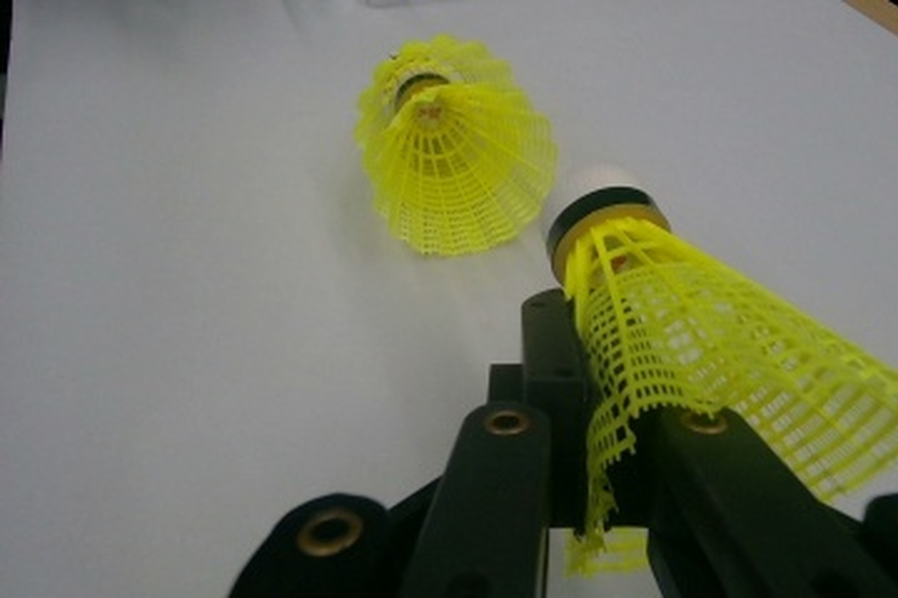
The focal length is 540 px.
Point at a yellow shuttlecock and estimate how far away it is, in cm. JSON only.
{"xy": [452, 133], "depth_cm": 21.6}
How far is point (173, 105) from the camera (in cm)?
23.6
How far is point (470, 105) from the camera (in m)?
0.203
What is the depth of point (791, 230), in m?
0.235
